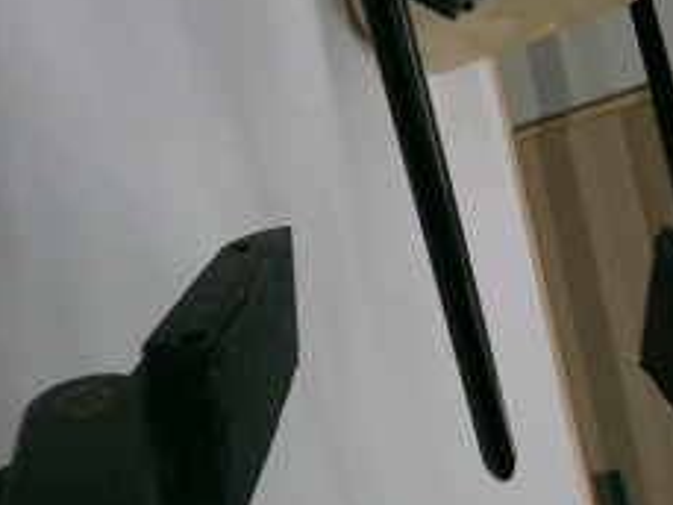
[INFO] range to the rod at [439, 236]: 4.4 inches
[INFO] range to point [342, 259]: 8.9 inches
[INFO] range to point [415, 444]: 9.4 inches
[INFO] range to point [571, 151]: 55.4 inches
